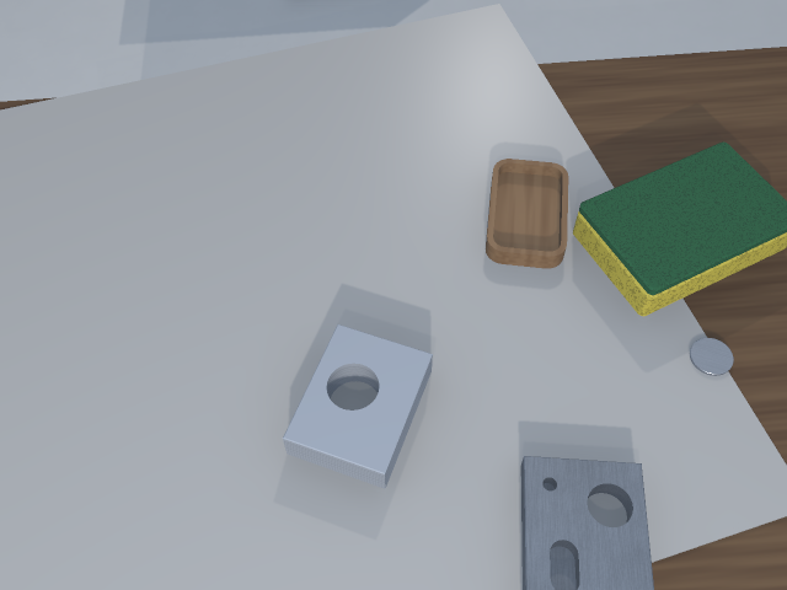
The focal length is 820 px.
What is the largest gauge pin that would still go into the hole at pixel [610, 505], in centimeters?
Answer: 2.0 centimeters
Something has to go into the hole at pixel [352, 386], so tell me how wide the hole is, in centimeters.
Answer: 2.5 centimeters
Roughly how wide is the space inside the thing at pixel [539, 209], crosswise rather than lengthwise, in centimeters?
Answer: 3.7 centimeters
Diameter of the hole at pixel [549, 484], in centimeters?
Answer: 0.7 centimeters
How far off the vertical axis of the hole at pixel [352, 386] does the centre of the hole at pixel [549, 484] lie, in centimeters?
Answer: 10.2 centimeters
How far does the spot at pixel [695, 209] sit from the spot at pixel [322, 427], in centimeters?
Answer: 23.1 centimeters
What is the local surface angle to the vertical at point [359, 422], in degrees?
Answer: 90°
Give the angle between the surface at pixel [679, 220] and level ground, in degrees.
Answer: 0°
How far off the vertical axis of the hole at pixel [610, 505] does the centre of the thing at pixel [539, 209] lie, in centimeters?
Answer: 17.6 centimeters
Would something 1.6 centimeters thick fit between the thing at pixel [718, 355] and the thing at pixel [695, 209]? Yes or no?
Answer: yes
